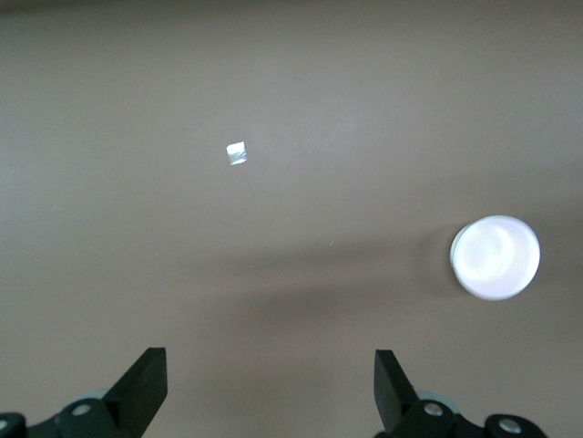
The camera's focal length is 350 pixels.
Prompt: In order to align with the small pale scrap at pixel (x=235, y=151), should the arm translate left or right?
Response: left

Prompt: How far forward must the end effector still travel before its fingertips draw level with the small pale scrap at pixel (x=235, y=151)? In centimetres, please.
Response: 40.4 centimetres

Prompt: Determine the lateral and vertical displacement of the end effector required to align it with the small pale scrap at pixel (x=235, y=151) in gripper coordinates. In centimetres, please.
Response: left by 8.3 centimetres and up by 14.0 centimetres

